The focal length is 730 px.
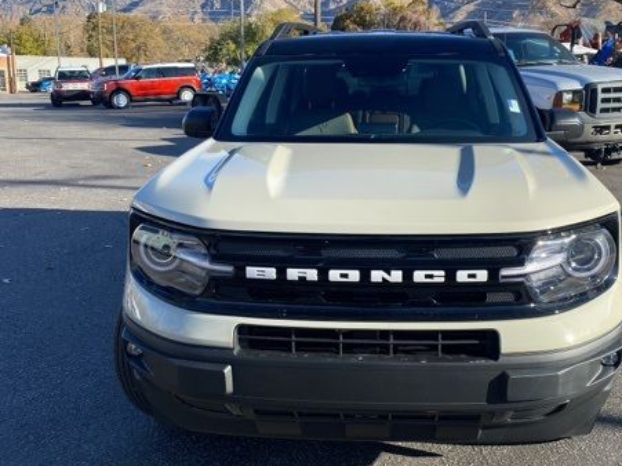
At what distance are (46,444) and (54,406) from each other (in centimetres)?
39

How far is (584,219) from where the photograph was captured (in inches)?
101

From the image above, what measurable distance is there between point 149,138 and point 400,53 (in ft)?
42.8

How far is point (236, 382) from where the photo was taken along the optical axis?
2.51 metres

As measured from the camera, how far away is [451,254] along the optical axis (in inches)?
96.1

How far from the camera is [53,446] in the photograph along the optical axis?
3343mm

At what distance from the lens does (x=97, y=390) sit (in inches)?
153

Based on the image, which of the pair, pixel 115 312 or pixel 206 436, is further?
pixel 115 312

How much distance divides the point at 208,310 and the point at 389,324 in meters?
0.63

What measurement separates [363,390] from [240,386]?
42 centimetres

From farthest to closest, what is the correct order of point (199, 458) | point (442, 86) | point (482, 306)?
point (442, 86) → point (199, 458) → point (482, 306)

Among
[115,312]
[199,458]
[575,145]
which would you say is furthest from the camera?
[575,145]

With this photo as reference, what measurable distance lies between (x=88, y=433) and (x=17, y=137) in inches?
616

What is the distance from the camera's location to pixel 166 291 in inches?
105

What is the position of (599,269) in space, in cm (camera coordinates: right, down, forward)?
(105, 13, 260)

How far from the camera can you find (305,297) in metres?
2.52

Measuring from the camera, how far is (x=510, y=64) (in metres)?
4.10

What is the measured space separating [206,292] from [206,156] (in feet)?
3.21

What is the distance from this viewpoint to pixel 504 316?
2430mm

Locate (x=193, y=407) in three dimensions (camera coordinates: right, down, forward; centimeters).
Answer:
(-42, 63, 267)

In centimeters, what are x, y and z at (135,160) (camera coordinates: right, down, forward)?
(-294, -122, 1245)

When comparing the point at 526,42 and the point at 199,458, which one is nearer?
the point at 199,458

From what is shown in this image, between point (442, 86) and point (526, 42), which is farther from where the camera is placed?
point (526, 42)
